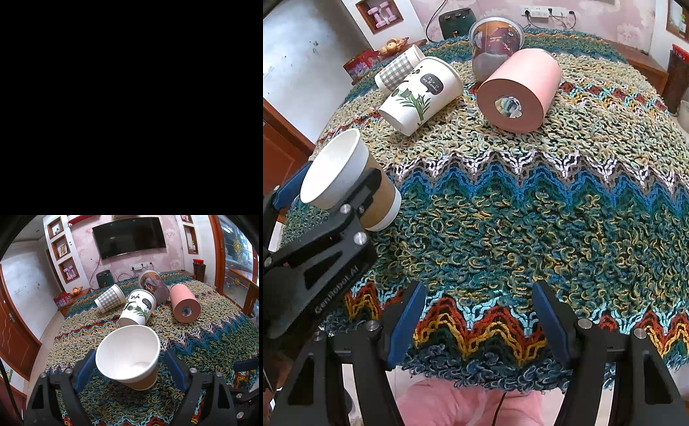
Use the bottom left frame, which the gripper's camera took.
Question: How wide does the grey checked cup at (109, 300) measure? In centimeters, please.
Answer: ~6.0 centimeters

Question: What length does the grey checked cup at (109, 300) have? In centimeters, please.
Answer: ~8.6 centimeters

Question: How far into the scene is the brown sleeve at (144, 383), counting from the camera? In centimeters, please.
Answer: ~9.8 centimeters

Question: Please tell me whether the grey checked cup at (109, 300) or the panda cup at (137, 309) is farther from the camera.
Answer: The grey checked cup

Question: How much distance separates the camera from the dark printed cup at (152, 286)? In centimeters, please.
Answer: ~26.9 centimeters

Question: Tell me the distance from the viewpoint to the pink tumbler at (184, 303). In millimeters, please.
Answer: ~179 millimeters

